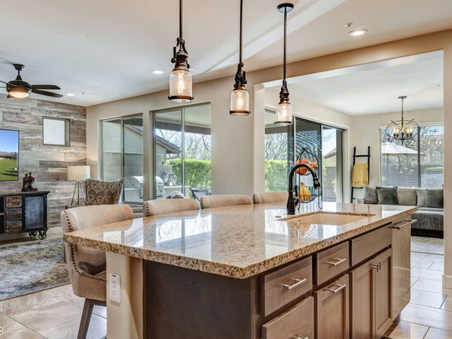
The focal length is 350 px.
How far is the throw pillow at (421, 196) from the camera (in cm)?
699.8
